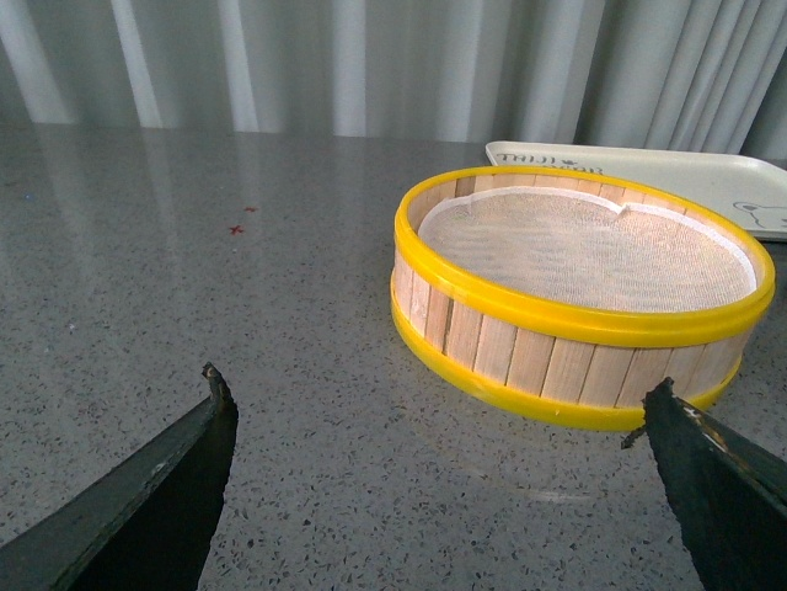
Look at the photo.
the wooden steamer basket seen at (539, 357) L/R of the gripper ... Right.
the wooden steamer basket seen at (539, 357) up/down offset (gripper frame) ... Down: 2.5 in.
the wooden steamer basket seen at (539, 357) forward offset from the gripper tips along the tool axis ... 4.1 in.
